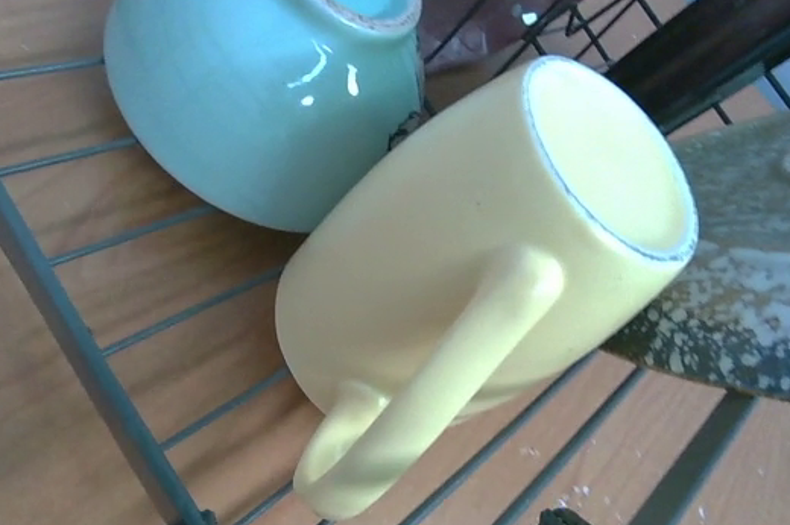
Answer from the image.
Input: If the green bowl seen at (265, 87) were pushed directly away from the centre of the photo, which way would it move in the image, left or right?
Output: left
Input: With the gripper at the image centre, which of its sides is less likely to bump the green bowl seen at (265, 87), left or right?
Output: right
